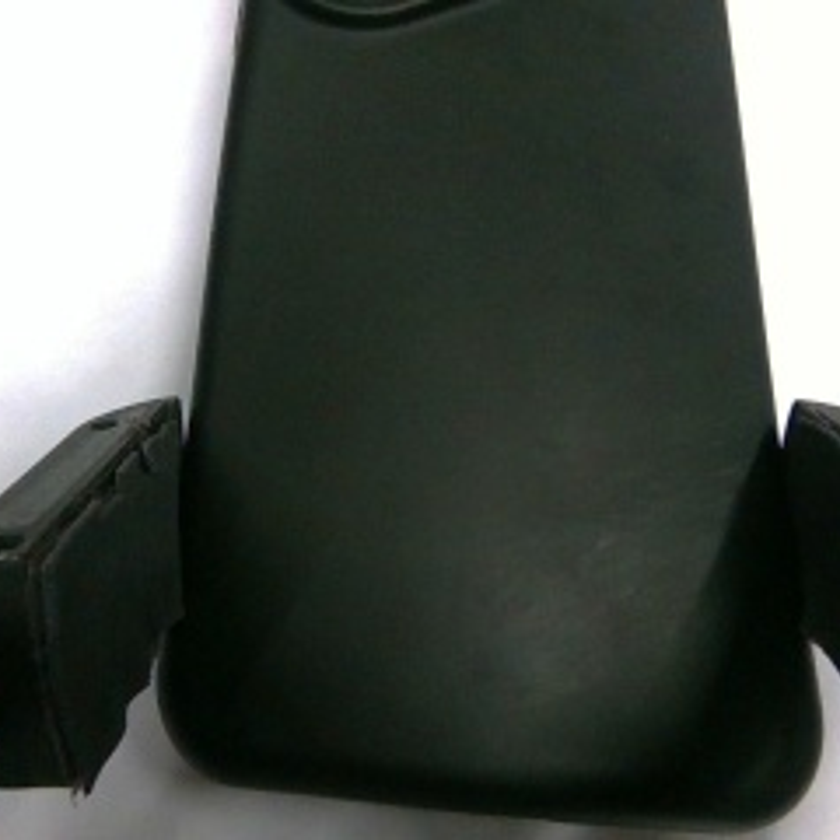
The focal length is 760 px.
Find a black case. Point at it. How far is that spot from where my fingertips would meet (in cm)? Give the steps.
Where the fingertips would meet: at (479, 465), depth ≈ 11.2 cm
Black case: at (488, 631), depth ≈ 7.9 cm
Forward = object depth - fingertip depth = 7.9 - 11.2 = -3.3 cm
Right of the fingertips ≈ -0.2 cm
Down from the fingertips ≈ 1.5 cm
Distance = √(forward² + right² + down²) = √((-3.3)² + (-0.2)² + 1.5²) = 3.6 cm
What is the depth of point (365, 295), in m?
0.090
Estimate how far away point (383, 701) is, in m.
0.076
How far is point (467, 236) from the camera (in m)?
0.092
